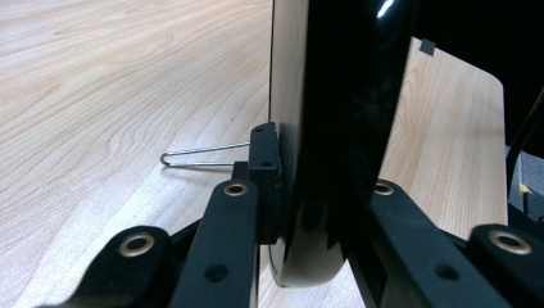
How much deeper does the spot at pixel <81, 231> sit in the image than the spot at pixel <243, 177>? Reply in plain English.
Estimated 6.1 cm.
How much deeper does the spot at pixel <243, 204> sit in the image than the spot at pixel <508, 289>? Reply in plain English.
Estimated 2.1 cm.
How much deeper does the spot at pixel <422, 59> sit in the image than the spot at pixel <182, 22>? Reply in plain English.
Estimated 7.4 cm.
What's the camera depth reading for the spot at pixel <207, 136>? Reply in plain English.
The depth is 21.6 cm.
